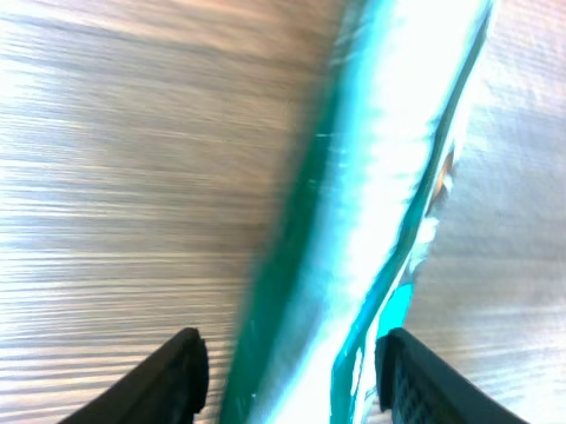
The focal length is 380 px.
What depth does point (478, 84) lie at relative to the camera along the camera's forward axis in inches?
6.56

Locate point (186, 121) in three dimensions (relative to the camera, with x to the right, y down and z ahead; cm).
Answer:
(-3.5, -3.3, 14.0)

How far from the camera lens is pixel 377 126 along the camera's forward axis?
0.154 meters

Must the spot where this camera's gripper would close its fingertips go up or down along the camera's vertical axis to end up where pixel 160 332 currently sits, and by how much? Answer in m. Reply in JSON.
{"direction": "down", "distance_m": 0.019}

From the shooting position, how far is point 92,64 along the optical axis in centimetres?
12.5

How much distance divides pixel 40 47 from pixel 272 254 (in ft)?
0.363

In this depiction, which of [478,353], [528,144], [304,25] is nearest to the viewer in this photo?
[304,25]

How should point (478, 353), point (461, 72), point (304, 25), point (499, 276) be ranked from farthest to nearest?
1. point (478, 353)
2. point (499, 276)
3. point (461, 72)
4. point (304, 25)

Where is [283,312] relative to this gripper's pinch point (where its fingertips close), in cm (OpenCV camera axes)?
(-0.2, 1.2, 7.9)

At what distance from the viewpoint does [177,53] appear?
0.130 meters

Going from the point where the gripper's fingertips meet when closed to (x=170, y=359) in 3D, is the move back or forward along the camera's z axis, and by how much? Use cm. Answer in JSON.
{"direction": "back", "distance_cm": 2.0}

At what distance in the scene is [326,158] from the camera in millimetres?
156

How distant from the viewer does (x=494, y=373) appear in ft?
0.839

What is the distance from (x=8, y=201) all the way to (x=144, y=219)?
0.144 ft

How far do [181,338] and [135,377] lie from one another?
0.70 inches

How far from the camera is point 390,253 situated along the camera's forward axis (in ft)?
0.581

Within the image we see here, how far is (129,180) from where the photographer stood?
14.2 cm

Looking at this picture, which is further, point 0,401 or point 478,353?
point 478,353

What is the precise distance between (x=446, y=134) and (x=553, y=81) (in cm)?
6.4

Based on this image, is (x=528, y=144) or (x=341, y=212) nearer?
(x=341, y=212)

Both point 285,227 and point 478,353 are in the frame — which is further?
point 478,353

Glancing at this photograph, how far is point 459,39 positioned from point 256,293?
0.138m

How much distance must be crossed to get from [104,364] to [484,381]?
0.238m

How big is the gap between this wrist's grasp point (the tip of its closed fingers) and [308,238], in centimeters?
7.5

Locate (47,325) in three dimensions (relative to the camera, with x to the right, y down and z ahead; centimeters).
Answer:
(-9.3, 4.5, 15.4)

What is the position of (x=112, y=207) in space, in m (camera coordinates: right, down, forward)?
(-0.063, -0.001, 0.144)

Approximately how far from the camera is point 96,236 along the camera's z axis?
5.74 inches
